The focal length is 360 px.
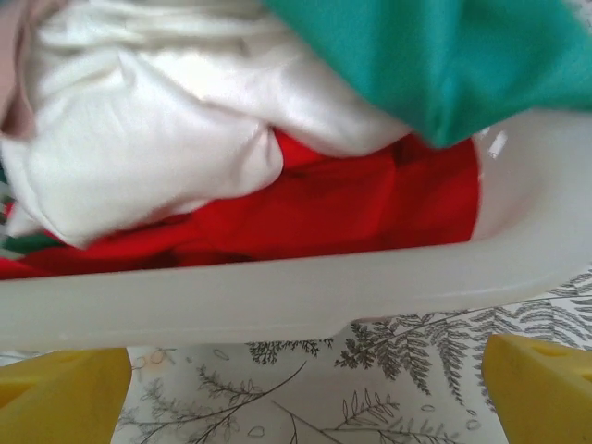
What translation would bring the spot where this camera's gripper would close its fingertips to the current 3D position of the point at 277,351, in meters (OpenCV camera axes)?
(-0.012, 0.027, 0.077)

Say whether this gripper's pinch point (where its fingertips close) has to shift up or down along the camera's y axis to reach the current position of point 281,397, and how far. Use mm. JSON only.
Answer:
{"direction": "down", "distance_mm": 43}

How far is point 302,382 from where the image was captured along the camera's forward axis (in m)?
0.160

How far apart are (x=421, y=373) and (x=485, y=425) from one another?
29mm

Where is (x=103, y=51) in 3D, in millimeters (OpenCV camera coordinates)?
(-64, -56, 117)

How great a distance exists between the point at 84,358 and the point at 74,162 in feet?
0.237

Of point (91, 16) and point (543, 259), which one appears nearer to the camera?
point (543, 259)

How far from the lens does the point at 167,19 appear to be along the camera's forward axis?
0.114m

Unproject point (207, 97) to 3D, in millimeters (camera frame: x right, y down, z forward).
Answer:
(-30, -41, 118)

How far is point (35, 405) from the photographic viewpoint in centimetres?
6.3

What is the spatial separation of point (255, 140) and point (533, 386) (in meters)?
0.100

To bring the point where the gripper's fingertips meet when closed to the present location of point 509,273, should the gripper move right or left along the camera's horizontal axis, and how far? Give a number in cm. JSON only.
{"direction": "right", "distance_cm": 3.8}

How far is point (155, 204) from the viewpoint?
0.129 meters

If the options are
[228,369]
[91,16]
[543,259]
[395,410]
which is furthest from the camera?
[228,369]

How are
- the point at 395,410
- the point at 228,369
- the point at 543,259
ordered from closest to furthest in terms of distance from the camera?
1. the point at 543,259
2. the point at 395,410
3. the point at 228,369

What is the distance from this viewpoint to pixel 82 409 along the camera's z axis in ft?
0.249

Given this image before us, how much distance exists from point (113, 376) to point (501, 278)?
9.0 cm

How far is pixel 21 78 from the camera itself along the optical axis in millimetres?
119

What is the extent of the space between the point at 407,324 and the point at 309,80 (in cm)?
11.7

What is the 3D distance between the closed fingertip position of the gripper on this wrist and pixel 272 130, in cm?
7.4

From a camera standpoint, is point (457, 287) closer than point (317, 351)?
Yes

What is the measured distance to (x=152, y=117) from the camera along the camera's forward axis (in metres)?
0.117

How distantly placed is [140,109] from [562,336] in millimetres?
190

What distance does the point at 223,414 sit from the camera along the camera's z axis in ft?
0.516

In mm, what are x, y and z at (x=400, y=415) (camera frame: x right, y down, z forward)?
(42, 79, 146)

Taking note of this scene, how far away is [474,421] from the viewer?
0.460 feet

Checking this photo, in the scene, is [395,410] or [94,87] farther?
[395,410]
